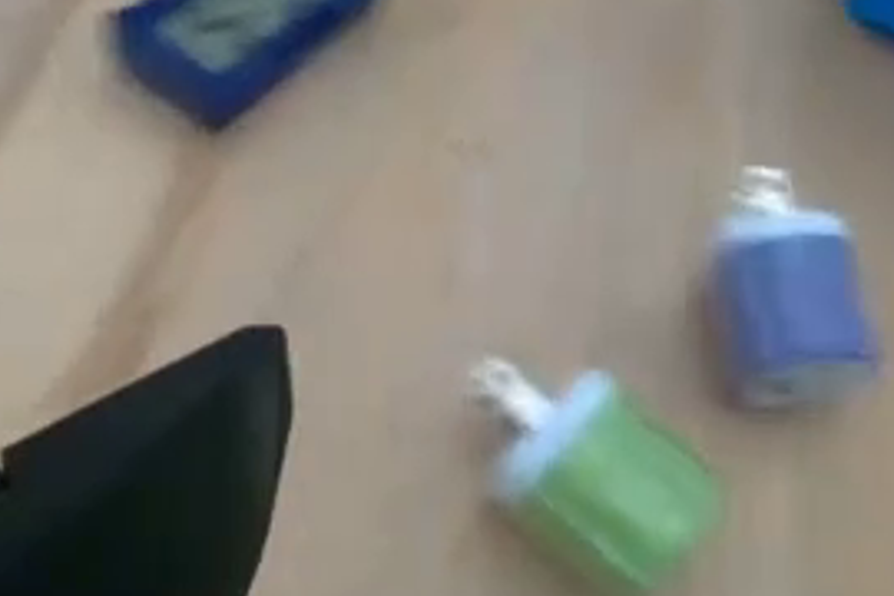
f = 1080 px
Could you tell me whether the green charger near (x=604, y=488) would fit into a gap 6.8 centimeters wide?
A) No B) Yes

B

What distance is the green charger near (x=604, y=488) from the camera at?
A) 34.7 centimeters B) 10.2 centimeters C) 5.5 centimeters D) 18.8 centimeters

D

